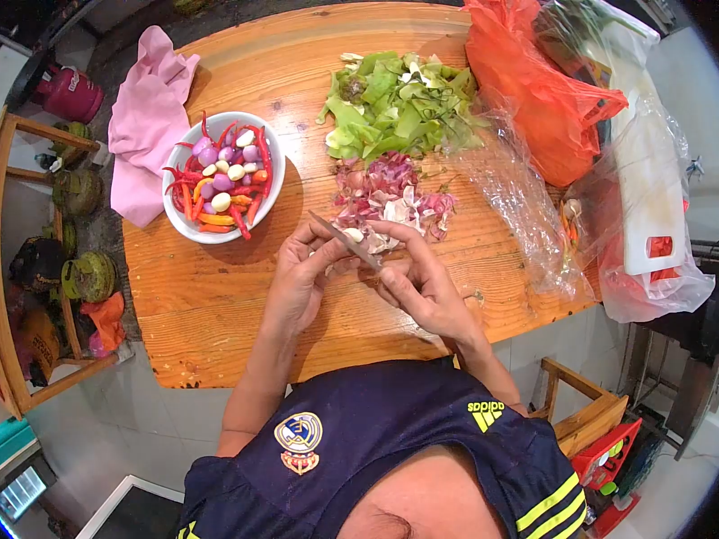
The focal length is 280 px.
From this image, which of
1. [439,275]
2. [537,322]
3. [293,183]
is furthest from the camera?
[537,322]

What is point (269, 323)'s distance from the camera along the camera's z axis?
259 millimetres

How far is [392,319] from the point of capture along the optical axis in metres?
0.349

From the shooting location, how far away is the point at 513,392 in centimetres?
31.4

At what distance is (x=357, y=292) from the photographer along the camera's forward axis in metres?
0.344

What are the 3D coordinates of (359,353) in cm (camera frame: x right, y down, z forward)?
(0.1, 10.9, 34.8)

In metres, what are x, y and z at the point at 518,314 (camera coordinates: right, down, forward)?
(0.239, 0.066, 0.360)

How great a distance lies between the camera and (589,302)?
36.5cm

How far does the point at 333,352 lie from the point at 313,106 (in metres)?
0.327

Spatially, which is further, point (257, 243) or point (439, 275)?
point (257, 243)

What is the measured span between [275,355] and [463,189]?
12.12 inches

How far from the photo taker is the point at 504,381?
308mm

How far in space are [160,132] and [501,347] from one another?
55.34 inches

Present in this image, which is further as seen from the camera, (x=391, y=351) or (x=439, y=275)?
(x=391, y=351)

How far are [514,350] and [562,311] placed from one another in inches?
39.09

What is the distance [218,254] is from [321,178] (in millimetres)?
167

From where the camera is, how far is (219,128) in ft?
0.864

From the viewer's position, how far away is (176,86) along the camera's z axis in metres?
0.277

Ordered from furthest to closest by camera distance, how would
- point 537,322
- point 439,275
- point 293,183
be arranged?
point 537,322
point 293,183
point 439,275

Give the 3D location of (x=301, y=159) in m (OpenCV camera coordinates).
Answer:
(-0.071, -0.139, 0.324)

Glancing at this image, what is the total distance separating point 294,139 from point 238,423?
374 millimetres

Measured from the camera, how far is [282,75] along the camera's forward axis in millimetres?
314
